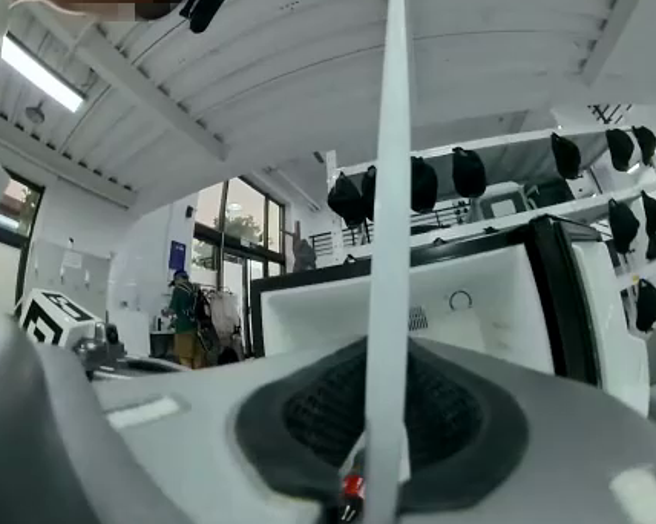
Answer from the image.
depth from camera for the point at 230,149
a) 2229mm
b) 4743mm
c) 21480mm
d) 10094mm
a) 2229mm
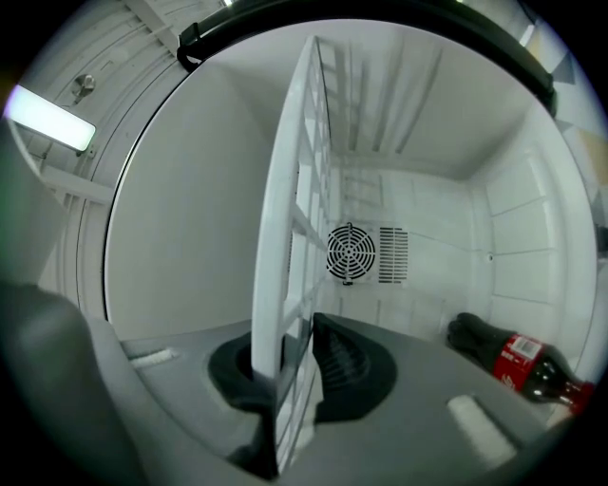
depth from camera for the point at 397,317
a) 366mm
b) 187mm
b) 187mm
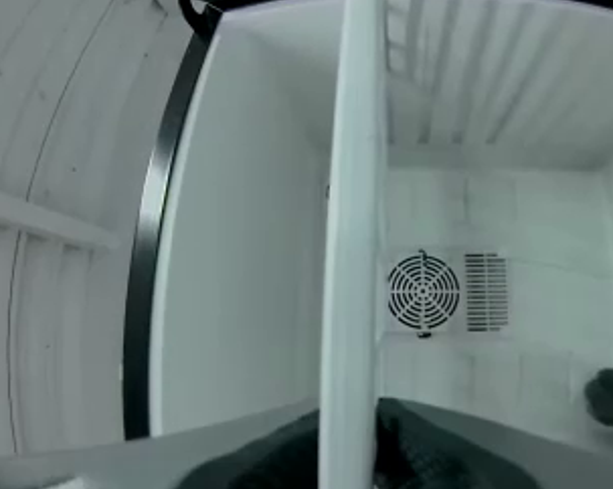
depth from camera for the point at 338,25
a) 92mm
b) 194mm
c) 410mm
b) 194mm
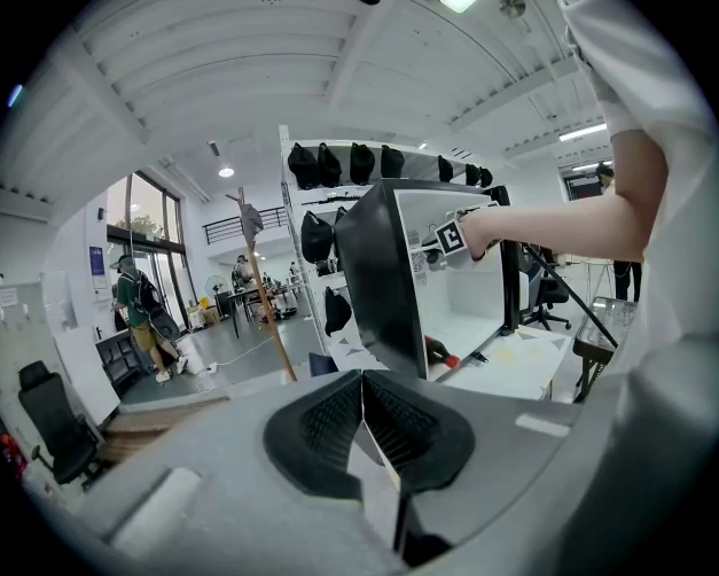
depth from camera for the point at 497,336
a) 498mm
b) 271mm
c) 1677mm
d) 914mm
a) 498mm
